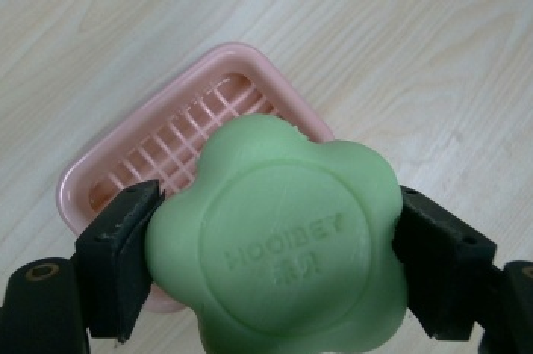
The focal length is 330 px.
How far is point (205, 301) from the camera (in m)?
0.075
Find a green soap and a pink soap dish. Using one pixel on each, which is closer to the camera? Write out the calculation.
Green soap: at (270, 253), depth ≈ 7.3 cm
Pink soap dish: at (232, 86), depth ≈ 18.4 cm
Compare the depths: 7.3 < 18.4
Answer: green soap
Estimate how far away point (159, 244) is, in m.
0.074
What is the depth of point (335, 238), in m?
0.073
